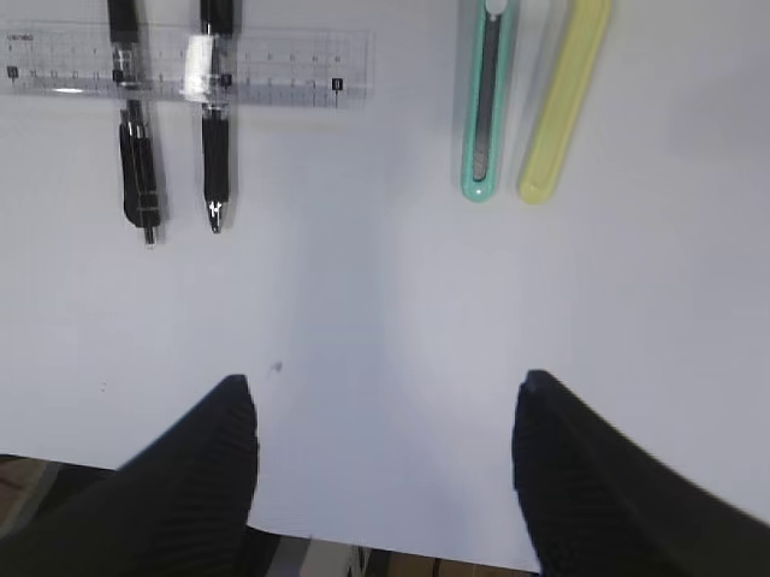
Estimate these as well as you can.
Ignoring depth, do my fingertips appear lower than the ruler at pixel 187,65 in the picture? Yes.
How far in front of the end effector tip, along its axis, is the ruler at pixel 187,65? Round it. 19 centimetres.
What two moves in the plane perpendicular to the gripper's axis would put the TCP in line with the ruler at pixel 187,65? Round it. Left: 9 centimetres and up: 4 centimetres.
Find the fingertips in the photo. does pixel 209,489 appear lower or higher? Lower.
